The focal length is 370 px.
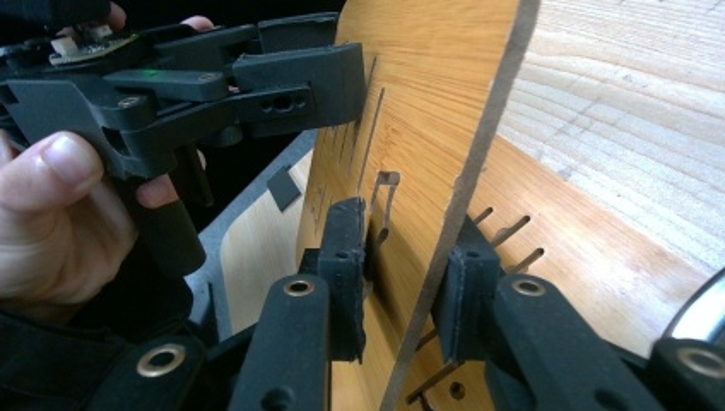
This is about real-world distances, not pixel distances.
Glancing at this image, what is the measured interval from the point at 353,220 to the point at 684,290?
10.7 centimetres

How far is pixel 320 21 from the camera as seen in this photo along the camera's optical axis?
0.597ft

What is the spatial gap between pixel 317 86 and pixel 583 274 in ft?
0.369

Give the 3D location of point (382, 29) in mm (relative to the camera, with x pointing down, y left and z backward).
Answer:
(-57, -7, -121)

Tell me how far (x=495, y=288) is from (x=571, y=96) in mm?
156

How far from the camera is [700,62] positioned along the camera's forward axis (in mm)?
157

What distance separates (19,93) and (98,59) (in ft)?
0.085

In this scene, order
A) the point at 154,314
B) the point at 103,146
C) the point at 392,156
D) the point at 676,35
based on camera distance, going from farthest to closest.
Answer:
the point at 154,314
the point at 676,35
the point at 103,146
the point at 392,156

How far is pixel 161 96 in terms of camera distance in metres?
0.112

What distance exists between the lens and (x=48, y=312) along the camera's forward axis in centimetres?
16.9

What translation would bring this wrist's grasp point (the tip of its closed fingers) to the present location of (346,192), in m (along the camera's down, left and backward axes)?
(-0.011, 0.014, -0.022)

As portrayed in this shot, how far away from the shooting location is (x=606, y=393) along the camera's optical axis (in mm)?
47

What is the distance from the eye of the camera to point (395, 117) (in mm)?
96

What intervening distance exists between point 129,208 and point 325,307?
14.7 cm

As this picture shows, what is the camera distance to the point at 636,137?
0.155m

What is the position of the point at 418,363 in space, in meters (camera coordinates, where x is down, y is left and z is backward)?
(0.063, -0.023, -0.148)

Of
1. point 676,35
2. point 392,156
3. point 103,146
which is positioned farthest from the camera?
point 676,35

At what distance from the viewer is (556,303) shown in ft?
0.209

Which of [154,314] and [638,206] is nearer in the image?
[638,206]

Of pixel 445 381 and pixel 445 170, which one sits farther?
pixel 445 381

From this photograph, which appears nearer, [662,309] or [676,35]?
[662,309]

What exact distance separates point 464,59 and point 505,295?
42mm

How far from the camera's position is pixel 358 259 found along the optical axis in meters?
0.073

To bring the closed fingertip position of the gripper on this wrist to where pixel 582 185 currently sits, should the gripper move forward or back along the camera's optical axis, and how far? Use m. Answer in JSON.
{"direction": "forward", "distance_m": 0.046}

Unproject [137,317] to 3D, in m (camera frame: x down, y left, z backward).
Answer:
(0.061, 0.122, -0.202)

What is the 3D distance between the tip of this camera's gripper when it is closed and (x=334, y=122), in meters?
0.039

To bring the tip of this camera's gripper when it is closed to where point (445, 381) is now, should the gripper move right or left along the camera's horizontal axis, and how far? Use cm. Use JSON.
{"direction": "right", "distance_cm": 2.3}
